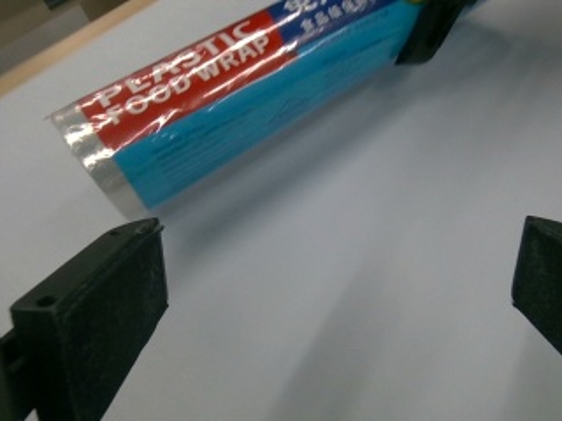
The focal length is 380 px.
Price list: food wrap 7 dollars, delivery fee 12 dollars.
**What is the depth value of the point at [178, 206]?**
22.8 cm

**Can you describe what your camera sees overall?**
A long package of plastic food wrap, coloured red and blue, lies on a pale, plain surface near the top of the view. Dark gripper fingers show at the left and right edges, and another dark object touches the package towards the top right.

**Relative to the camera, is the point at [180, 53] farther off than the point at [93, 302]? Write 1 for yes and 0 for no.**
1

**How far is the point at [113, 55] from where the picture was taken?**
36.6 cm

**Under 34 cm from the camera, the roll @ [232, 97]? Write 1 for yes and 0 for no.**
1

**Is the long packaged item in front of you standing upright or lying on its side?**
Lying on its side

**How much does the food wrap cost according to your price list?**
The food wrap costs 7 dollars.

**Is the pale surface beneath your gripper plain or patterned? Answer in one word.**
Plain

